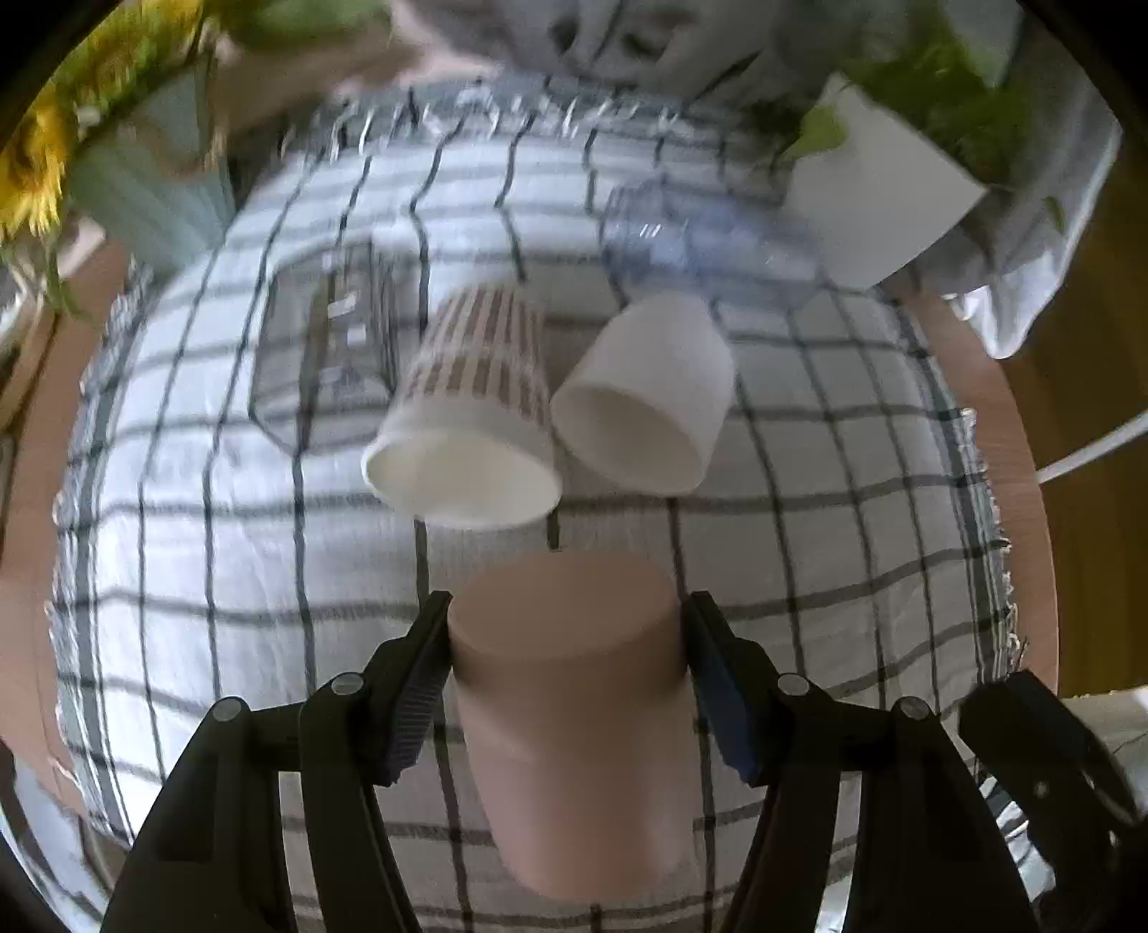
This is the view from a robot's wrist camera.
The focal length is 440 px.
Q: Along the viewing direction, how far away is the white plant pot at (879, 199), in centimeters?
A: 19.3
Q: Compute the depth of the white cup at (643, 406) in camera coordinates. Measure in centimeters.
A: 14.9
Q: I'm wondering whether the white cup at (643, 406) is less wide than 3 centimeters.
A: No
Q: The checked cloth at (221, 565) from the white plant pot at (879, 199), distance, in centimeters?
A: 44.7
